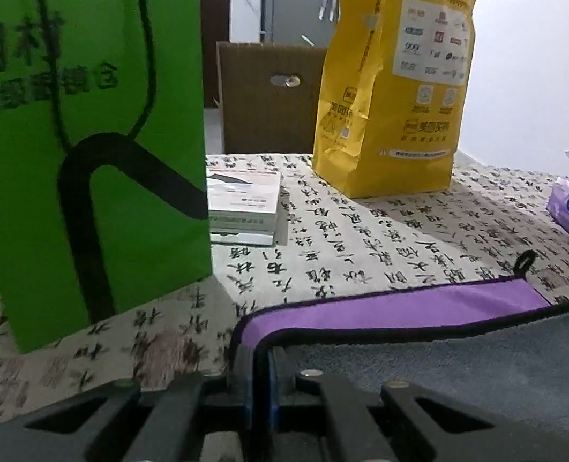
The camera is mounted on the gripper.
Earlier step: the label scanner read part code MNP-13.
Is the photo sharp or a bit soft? The photo looks a bit soft, without much fine detail.
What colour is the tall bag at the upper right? The tall bag is yellow.
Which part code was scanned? Part code MNP-13
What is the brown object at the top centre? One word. Box
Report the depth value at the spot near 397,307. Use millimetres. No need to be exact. 299
